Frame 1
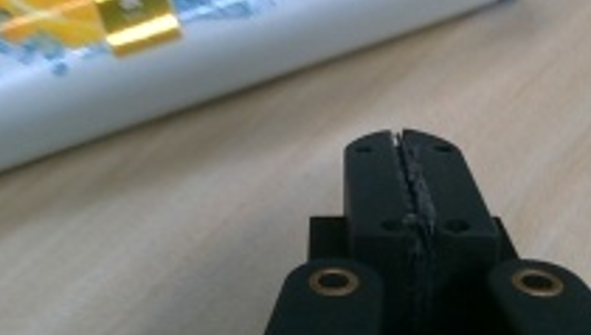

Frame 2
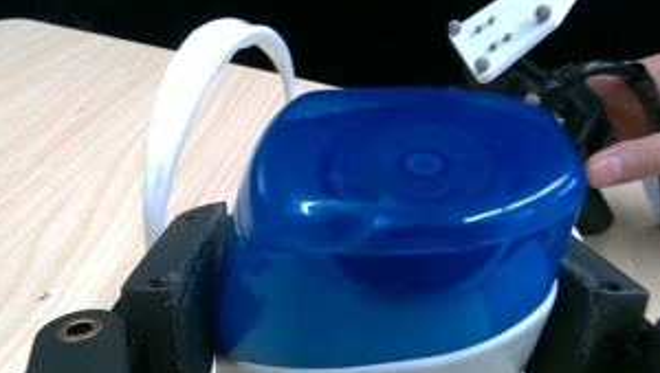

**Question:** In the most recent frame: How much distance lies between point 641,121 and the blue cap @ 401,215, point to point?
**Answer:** approximately 26 cm

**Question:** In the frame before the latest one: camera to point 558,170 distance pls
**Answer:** approximately 14 cm

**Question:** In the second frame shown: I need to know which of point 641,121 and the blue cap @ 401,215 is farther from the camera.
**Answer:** point 641,121

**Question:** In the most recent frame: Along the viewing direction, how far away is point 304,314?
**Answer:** approximately 7 cm

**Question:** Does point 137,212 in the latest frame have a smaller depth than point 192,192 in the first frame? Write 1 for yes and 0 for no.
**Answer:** 0

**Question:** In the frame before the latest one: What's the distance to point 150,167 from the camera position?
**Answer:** approximately 14 cm

